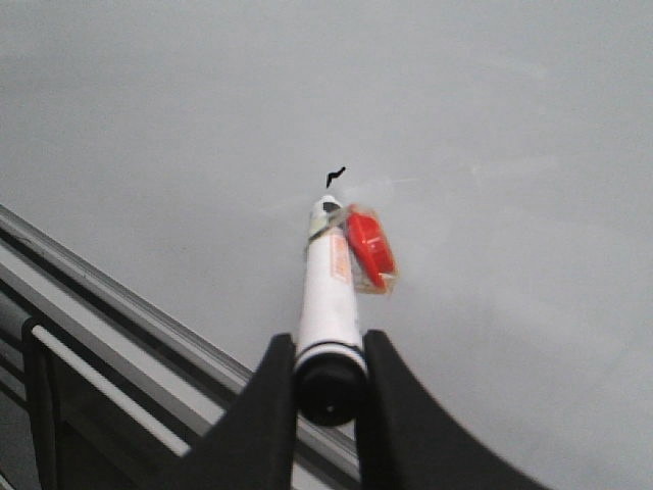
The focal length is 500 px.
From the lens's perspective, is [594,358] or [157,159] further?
[157,159]

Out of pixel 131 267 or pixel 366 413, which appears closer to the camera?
pixel 366 413

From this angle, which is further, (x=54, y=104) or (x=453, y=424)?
(x=54, y=104)

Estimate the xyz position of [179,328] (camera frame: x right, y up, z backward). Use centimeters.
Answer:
(-9.7, -6.0, -32.2)

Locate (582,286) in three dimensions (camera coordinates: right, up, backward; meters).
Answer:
(0.089, -0.018, -0.178)

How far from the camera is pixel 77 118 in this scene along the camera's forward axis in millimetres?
322

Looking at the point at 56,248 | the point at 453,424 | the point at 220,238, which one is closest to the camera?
the point at 453,424

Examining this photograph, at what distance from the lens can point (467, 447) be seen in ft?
0.229

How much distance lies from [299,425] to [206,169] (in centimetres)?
14.7

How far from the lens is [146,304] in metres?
0.335

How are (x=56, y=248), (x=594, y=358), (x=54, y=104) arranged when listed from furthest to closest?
(x=56, y=248) > (x=54, y=104) > (x=594, y=358)

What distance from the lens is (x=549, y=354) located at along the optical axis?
191mm

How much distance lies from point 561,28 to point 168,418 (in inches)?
13.97

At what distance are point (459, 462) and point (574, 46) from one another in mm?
145

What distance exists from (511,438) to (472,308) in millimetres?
58

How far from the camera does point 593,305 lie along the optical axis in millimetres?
178

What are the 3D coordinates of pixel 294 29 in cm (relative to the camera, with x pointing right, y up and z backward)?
(-1.6, 8.8, -21.6)

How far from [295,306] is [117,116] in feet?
0.514

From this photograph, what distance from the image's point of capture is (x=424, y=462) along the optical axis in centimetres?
6.6

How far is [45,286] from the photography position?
418 millimetres

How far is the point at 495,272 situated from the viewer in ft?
0.638

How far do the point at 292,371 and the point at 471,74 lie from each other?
13.3 centimetres

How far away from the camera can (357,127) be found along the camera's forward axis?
0.692 feet
